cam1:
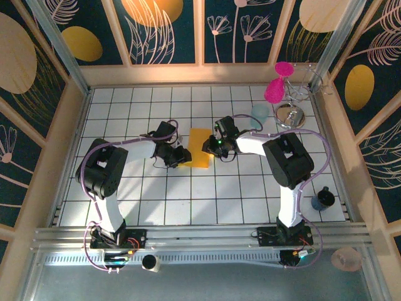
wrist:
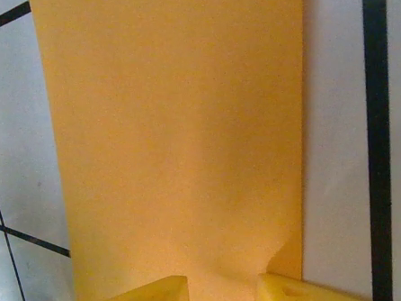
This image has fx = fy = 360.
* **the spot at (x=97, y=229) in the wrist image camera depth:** 0.136 m
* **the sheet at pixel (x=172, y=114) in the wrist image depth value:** 0.097 m
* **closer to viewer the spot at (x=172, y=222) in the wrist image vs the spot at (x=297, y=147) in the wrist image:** The spot at (x=297, y=147) in the wrist image
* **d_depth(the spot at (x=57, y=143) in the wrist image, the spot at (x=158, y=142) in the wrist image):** 0.036 m
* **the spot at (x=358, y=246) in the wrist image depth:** 0.072 m
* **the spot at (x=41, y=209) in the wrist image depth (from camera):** 0.165 m
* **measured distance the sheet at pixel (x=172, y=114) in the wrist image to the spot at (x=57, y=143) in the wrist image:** 0.064 m
